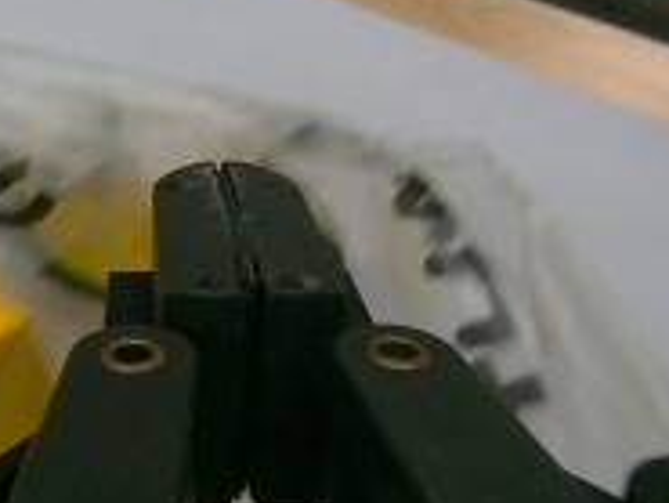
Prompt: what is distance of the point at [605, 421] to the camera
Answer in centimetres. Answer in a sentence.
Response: It's 22.3 cm away.

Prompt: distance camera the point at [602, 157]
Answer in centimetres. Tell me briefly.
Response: About 27.2 cm from the camera.

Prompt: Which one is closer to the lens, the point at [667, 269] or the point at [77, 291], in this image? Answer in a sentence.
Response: That's the point at [77, 291].

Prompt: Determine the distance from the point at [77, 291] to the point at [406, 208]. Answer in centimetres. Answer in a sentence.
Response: It's about 10.5 cm.

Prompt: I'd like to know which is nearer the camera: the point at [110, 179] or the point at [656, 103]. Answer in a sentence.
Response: The point at [110, 179] is closer.

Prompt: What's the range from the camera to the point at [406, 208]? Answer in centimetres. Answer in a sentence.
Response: Its depth is about 25.2 cm.

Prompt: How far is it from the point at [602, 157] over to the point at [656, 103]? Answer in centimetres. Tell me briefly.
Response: Around 6.1 cm, point to point.

